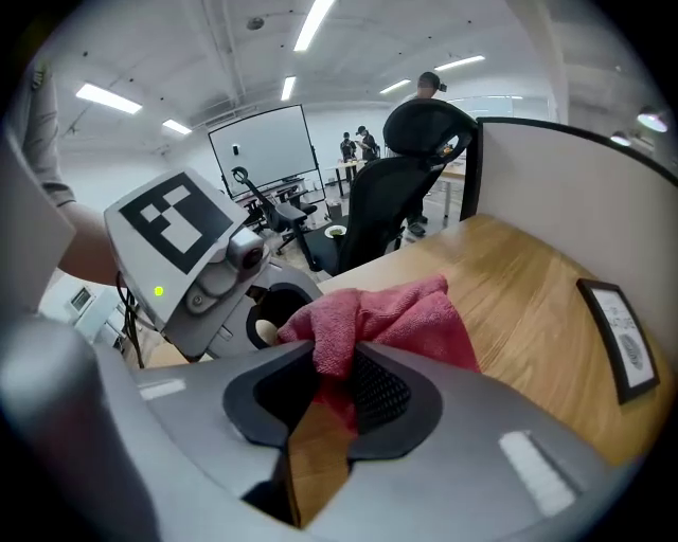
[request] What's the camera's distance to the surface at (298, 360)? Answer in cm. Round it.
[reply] Roughly 8 centimetres.
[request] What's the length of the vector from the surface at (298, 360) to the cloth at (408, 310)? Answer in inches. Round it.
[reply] Looks like 3 inches.
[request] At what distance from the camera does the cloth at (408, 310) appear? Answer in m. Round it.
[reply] 0.10 metres.
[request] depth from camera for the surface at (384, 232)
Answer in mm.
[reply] Somewhere near 707 millimetres.
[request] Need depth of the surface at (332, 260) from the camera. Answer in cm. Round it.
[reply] The camera is 86 centimetres from the surface at (332, 260).
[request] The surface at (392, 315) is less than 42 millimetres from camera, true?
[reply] no
